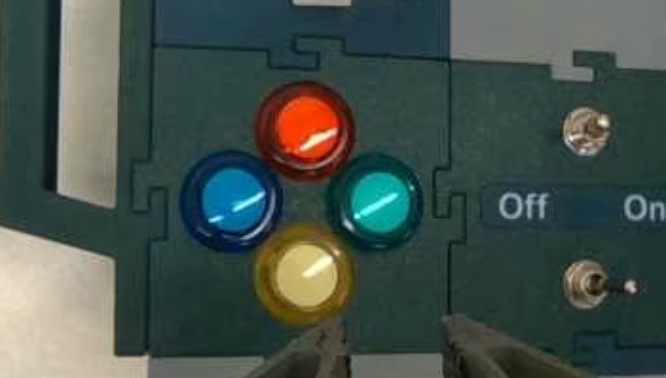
Query: Estimate the real-world distance between the point at (270,71) and the yellow button seen at (300,280).
(1) 3.4 centimetres (2) 7.0 centimetres (3) 14.3 centimetres
Result: (2) 7.0 centimetres
Query: For this image, determine the depth of the yellow button seen at (300,280).
(1) 12.3 centimetres (2) 56.6 centimetres (3) 26.4 centimetres
Result: (3) 26.4 centimetres
Query: How far from the camera would you say the point at (484,130) is?
(1) 49.0 centimetres (2) 16.8 centimetres (3) 28.7 centimetres (4) 9.8 centimetres
Result: (3) 28.7 centimetres
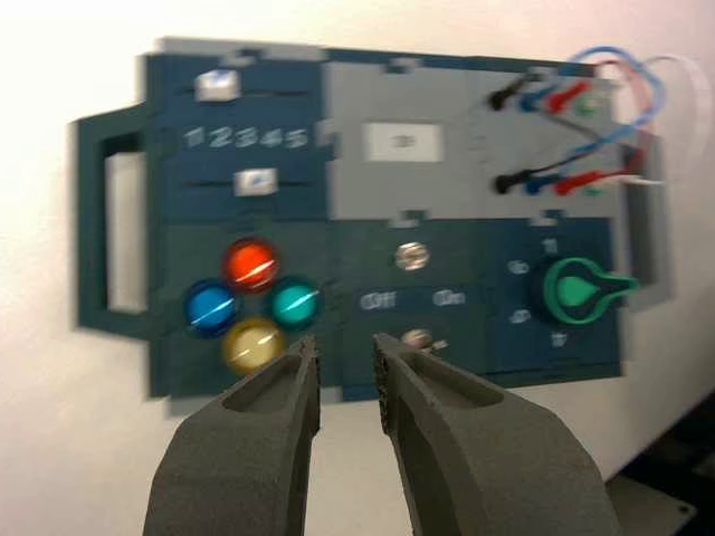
Query: Estimate the real-world distance between the point at (9,251) and the point at (298,76).
(1) 10.0 centimetres (2) 15.2 centimetres (3) 23.2 centimetres
Result: (3) 23.2 centimetres
Query: For this image, determine the depth of the point at (9,251).
(1) 31.4 centimetres (2) 137.4 centimetres (3) 65.7 centimetres (4) 287.3 centimetres
Result: (1) 31.4 centimetres
Query: How far from the camera would you say the point at (162,203) is?
(1) 26.8 centimetres (2) 16.5 centimetres
Result: (1) 26.8 centimetres
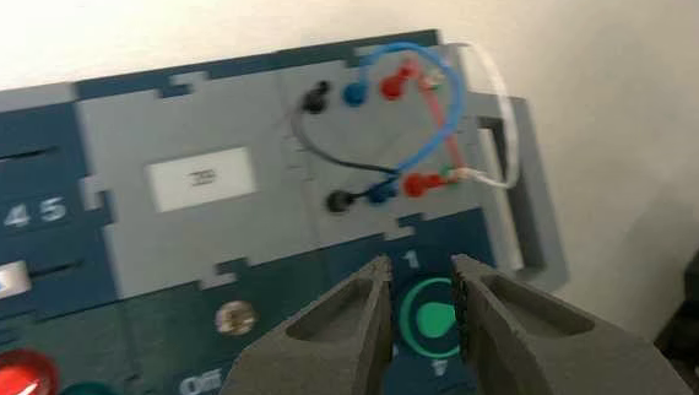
Query: Estimate the real-world distance between the point at (108,10) and the green rotary knob seen at (432,317).
(1) 28.3 centimetres (2) 15.6 centimetres (3) 51.2 centimetres (4) 8.6 centimetres
Result: (1) 28.3 centimetres
Query: For this image, determine the depth of the point at (45,336).
(1) 47.9 centimetres (2) 25.9 centimetres (3) 88.6 centimetres (4) 163.7 centimetres
Result: (2) 25.9 centimetres
Query: How far from the camera would you say the green rotary knob seen at (432,317) is?
(1) 43.6 centimetres (2) 68.2 centimetres (3) 27.9 centimetres
Result: (3) 27.9 centimetres
